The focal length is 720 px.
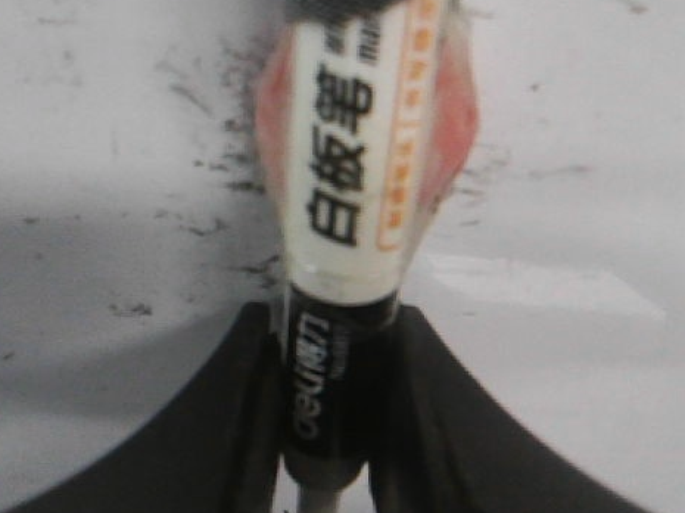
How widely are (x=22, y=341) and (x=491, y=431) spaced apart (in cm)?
8.4

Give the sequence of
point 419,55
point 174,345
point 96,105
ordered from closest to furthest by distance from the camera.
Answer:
point 419,55
point 96,105
point 174,345

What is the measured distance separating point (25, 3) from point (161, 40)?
1.8 centimetres

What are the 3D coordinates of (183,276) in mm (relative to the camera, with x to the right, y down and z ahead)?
(-26, 3, 119)

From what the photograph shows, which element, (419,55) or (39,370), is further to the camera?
(39,370)

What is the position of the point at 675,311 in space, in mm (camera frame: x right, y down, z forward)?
(56, 9, 123)

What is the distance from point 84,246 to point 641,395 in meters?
0.100

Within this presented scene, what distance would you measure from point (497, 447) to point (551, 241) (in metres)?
0.044

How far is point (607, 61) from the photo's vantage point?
98 mm

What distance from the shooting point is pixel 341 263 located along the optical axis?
0.296ft

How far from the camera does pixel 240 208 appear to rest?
0.112 meters

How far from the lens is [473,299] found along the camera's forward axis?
0.122m

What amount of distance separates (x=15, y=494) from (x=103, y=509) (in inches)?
3.89

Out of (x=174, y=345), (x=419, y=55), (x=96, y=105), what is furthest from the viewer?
(x=174, y=345)

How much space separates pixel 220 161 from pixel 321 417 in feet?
0.132

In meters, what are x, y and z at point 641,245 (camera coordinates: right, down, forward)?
(0.047, -0.002, 0.116)

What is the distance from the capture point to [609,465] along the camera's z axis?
14.4 centimetres

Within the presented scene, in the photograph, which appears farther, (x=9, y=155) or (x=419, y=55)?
(x=9, y=155)

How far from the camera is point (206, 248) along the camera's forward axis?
0.116 meters

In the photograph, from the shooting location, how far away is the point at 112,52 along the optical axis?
9.7 cm

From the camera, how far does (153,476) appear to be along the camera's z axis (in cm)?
7.2

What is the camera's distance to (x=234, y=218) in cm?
11.3
